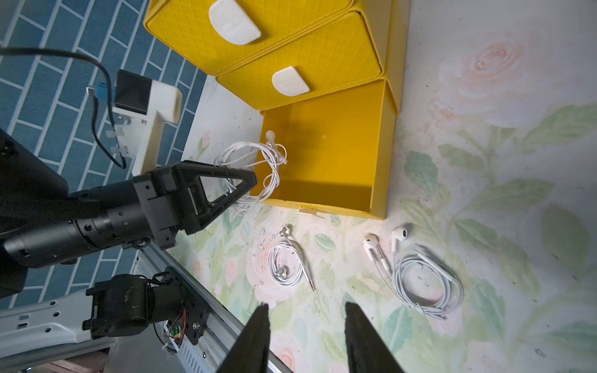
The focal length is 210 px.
**So how far away from us is point 273,251 in this picture, in centimeters? No need to be exact. Answer in JSON.**
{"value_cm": 34}

**So how far away from us is point 252,352 in this picture, in centimeters? No need to be exact. Answer in JSON.**
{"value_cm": 7}

**So how far away from us is point 219,23 in this picture, in centimeters? No need to be exact. Answer in JSON.**
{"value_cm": 17}

**So how far away from us is point 469,230 in this picture, in centimeters? No need to be exact. Answer in JSON.**
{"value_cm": 21}

**So how far away from us is point 127,142 in this picture, in centimeters? No need to be exact. Answer in JSON.**
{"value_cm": 19}

**So how far away from us is point 483,199 in this picture, in centimeters? No need to be exact. Answer in JSON.**
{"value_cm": 21}

**Point 232,234 is how far from the camera, in centimeters? No need to be exact. Answer in JSON.**
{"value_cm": 41}

**Taking depth into account, what's the distance between point 483,199 and point 232,234, in centimeters? No need to be exact. Answer in JSON.**
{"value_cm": 38}

